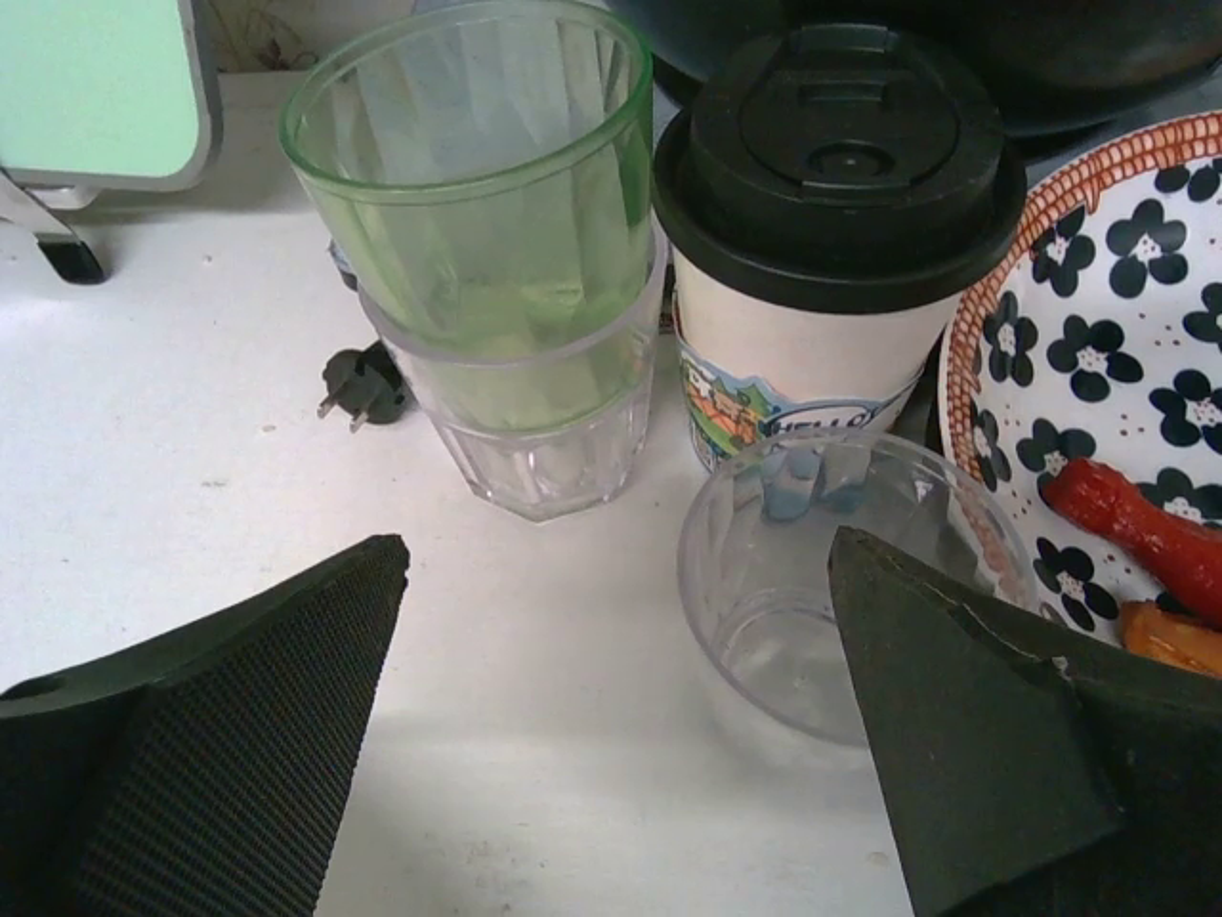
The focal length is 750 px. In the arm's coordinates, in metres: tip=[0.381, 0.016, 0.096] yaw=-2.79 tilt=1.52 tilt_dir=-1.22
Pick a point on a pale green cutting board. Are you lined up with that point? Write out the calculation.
Pale green cutting board: pixel (107, 94)
Spot straight below the gripper: (617, 705)
Error right in the picture ≈ -0.191 m
Error up in the picture ≈ 0.211 m
Picture right, in the arm's axes = (cos(yaw), sin(yaw)) = (cos(-2.79), sin(-2.79)) = (-0.939, -0.344)
Picture up, in the arm's axes = (-sin(yaw), cos(yaw)) = (0.344, -0.939)
Move = error right × picture right + error up × picture up = -0.191 × (-0.939, -0.344) + 0.211 × (0.344, -0.939) = (0.252, -0.132) m
New position = tip + move = (0.381, 0.016) + (0.252, -0.132) = (0.633, -0.116) m
Length of the move = √(0.252² + (-0.132)²) = 0.284 m
Lined up (within 0.02 m)? 0.284 ≥ 0.02, so no
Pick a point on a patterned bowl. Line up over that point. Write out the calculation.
Patterned bowl: pixel (1083, 352)
Spot straight below the gripper: (617, 705)
Error right in the picture ≈ 0.145 m
Error up in the picture ≈ 0.087 m
Picture right, in the arm's axes = (cos(yaw), sin(yaw)) = (cos(-2.79), sin(-2.79)) = (-0.939, -0.344)
Picture up, in the arm's axes = (-sin(yaw), cos(yaw)) = (0.344, -0.939)
Move = error right × picture right + error up × picture up = 0.145 × (-0.939, -0.344) + 0.087 × (0.344, -0.939) = (-0.106, -0.132) m
New position = tip + move = (0.381, 0.016) + (-0.106, -0.132) = (0.275, -0.116) m
Length of the move = √((-0.106)² + (-0.132)²) = 0.169 m
Already lined up (within 0.02 m)? 0.169 ≥ 0.02, so no
